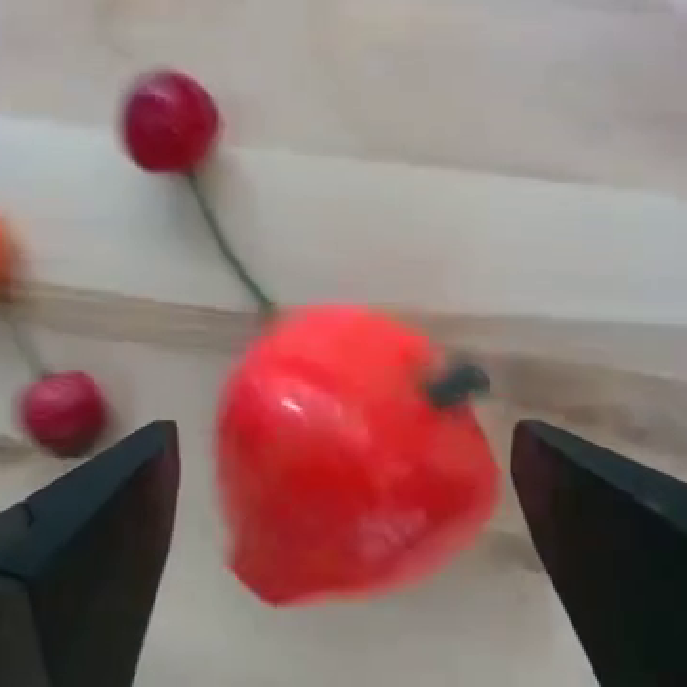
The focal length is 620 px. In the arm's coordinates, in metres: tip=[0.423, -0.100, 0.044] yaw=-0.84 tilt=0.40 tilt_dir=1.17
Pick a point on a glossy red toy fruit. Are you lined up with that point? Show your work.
Glossy red toy fruit: pixel (350, 453)
Where the gripper would land: (368, 437)
Error right in the image ≈ -0.003 m
Error up in the image ≈ -0.002 m
Image right, in the arm's axes = (cos(yaw), sin(yaw)) = (cos(-0.84), sin(-0.84)) = (0.667, -0.745)
Image up, in the arm's axes = (-sin(yaw), cos(yaw)) = (0.745, 0.667)
Move = error right * image right + error up * image up = -0.003 * (0.667, -0.745) + (-0.002) * (0.745, 0.667) = (-0.003, 0.001) m
New position = tip + move = (0.423, -0.100) + (-0.003, 0.001) = (0.420, -0.099) m
Distance to move = sqrt((-0.003)^2 + 0.001^2) = 0.003 m
Lined up (within 0.02 m)? 0.003 < 0.02, so yes
